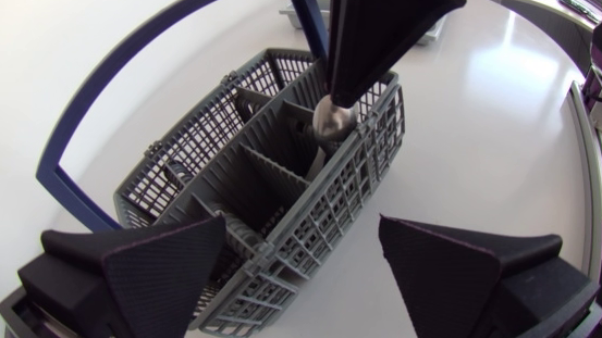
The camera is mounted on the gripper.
From the camera, how far is the spoon seen at (333, 119)?
Answer: Maybe 15.0 centimeters.
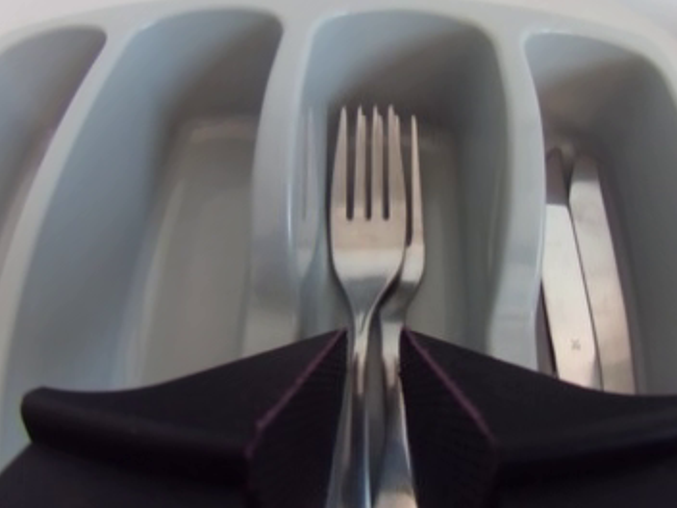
From the camera, how far is the fork seen at (374, 189)?
Answer: Maybe 13.5 centimeters.
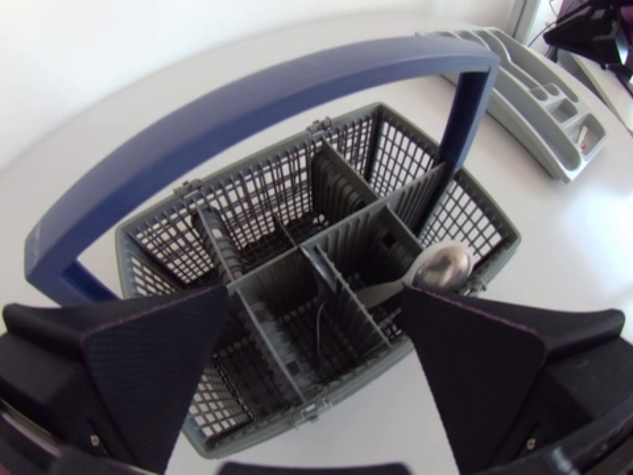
From the camera, how far is the spoon seen at (438, 268)?
Answer: Maybe 14.6 centimeters.
